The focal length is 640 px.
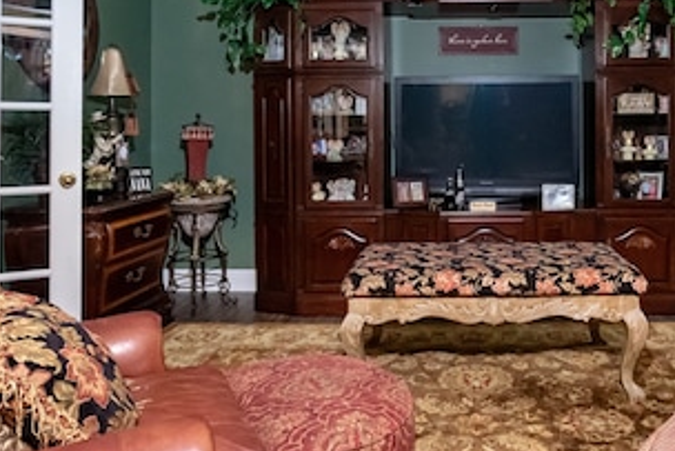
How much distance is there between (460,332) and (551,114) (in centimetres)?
154

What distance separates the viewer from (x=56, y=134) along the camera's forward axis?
329 centimetres

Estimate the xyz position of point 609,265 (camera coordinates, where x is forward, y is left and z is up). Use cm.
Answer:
(264, -118, -18)

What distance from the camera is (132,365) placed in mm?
2067

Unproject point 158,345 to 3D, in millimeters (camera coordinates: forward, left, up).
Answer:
(2119, 504, -341)

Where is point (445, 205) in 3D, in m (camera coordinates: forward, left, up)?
(4.15, -0.72, 0.13)

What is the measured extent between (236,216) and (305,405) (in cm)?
315

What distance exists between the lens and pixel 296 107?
4130mm

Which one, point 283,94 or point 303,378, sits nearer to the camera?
point 303,378

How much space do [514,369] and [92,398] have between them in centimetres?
209

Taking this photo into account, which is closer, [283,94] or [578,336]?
[578,336]

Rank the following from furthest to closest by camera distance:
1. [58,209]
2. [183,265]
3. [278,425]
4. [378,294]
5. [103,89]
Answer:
[183,265], [103,89], [58,209], [378,294], [278,425]

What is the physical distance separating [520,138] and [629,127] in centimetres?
73

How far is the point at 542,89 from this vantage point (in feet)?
13.2

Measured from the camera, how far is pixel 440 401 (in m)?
2.80

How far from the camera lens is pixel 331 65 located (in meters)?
4.05

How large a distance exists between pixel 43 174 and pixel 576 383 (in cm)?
264

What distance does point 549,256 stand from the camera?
283 centimetres

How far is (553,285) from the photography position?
2588 millimetres

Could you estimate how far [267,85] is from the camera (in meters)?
4.23

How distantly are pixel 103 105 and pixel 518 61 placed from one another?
8.91 ft

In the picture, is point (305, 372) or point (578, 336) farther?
point (578, 336)

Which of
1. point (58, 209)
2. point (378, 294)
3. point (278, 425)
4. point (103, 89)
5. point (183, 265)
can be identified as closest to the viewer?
point (278, 425)
